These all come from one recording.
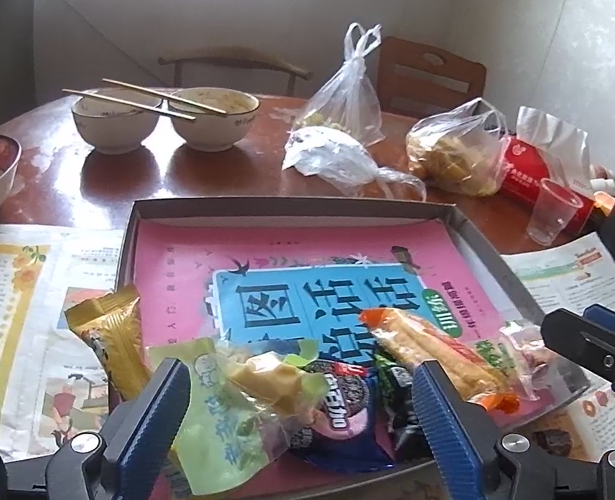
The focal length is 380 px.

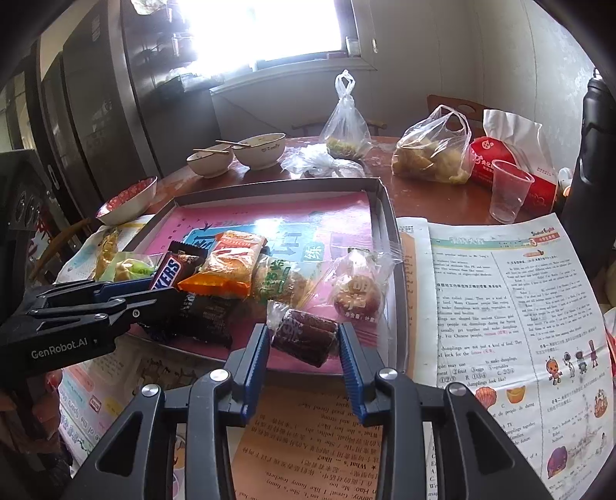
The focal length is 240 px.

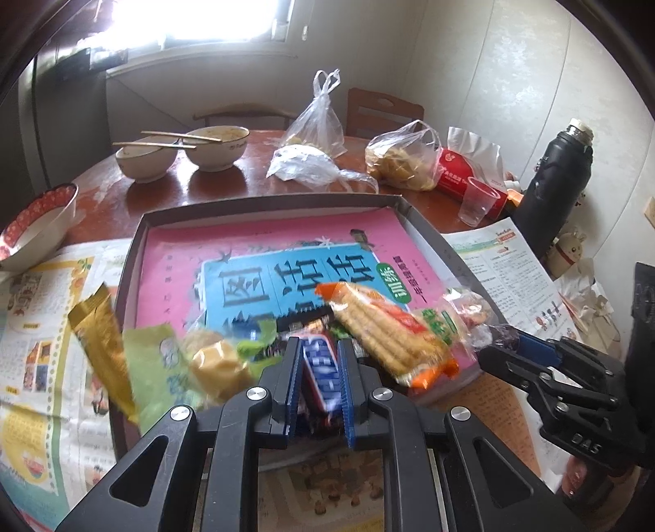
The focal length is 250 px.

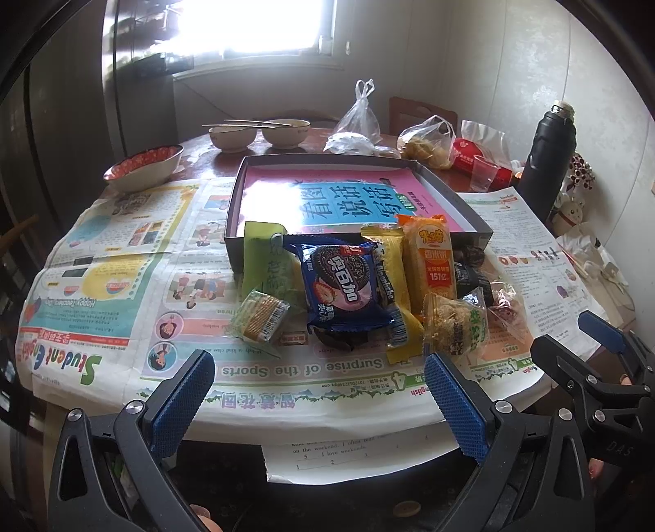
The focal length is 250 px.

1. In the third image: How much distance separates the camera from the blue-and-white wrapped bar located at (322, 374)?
about 4.5 in
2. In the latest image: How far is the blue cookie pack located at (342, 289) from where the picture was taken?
about 6.5 in
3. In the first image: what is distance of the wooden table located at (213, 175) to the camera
about 16.3 in
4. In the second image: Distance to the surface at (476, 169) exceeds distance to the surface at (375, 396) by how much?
about 8.8 in
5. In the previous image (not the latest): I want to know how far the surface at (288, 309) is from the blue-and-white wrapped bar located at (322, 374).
about 3.5 in
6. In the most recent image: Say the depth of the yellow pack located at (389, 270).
about 7.5 in
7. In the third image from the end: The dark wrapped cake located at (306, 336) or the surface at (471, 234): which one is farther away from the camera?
the surface at (471, 234)
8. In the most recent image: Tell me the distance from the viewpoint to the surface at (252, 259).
about 7.9 in
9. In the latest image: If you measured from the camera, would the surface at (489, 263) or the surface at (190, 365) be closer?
the surface at (190, 365)
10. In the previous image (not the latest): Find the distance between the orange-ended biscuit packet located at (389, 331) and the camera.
about 5.5 in
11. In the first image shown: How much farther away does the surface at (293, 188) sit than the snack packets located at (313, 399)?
about 9.8 in
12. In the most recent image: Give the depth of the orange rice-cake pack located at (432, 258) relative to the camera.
about 8.0 in
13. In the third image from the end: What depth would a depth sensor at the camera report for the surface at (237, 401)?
about 2.7 in
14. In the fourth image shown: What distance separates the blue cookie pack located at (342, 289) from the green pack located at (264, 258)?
about 3.1 in
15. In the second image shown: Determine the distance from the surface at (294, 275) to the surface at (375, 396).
about 3.8 in
